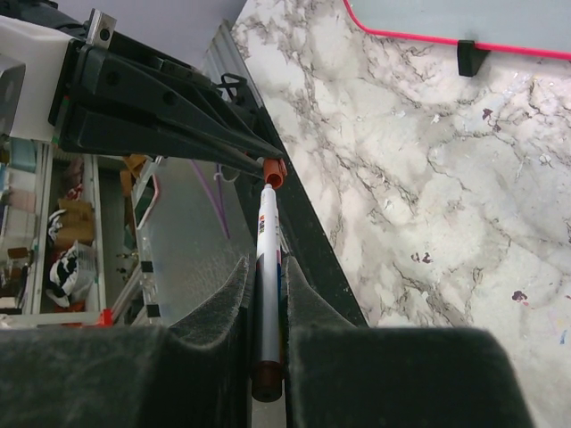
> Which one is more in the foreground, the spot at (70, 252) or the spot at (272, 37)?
The spot at (272, 37)
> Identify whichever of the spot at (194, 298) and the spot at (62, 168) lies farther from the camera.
The spot at (62, 168)
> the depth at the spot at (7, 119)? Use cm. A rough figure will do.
18 centimeters
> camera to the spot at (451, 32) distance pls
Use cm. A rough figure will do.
29 centimeters
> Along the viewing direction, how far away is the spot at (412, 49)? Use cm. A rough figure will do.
36 centimeters
